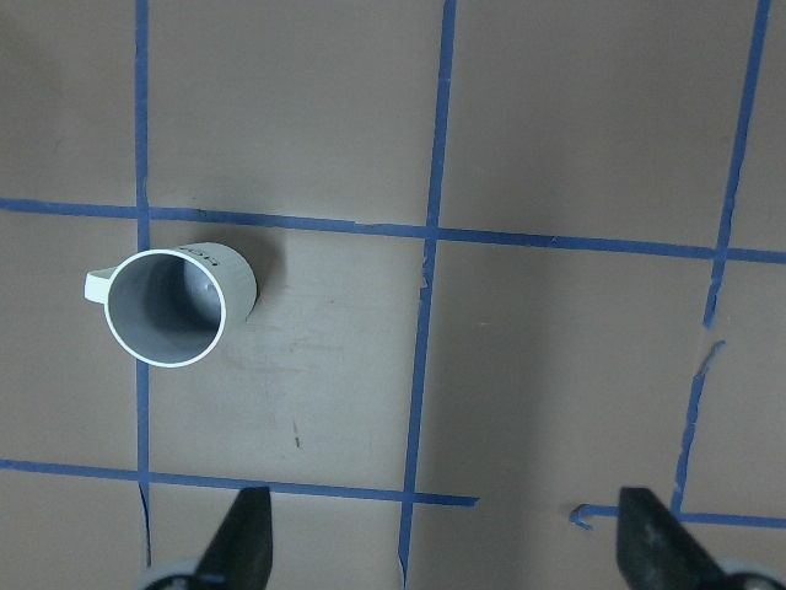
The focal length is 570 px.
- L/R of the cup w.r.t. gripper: Left
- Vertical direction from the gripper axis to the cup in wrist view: Up
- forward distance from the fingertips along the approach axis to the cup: 31 centimeters
